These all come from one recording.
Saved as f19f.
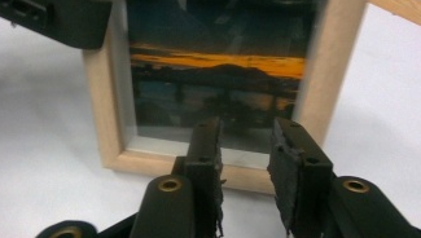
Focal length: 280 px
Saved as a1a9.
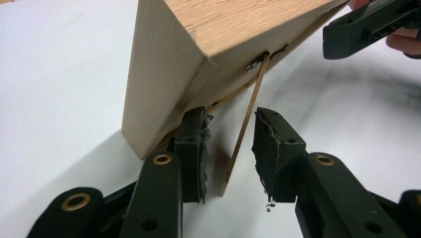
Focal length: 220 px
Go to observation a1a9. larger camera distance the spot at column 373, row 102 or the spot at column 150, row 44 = the spot at column 373, row 102
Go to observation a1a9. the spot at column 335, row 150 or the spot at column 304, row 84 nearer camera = the spot at column 335, row 150
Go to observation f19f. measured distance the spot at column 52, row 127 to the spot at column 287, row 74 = 16.0 cm
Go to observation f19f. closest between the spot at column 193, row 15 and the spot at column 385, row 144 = the spot at column 193, row 15
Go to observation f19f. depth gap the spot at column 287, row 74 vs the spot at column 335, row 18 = 2.9 cm
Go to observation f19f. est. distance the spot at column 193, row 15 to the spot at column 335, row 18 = 6.2 cm
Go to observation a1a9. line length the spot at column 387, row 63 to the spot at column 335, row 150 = 19.1 cm
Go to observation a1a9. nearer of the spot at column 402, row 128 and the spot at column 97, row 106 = the spot at column 97, row 106
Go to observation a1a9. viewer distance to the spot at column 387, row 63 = 27.8 cm
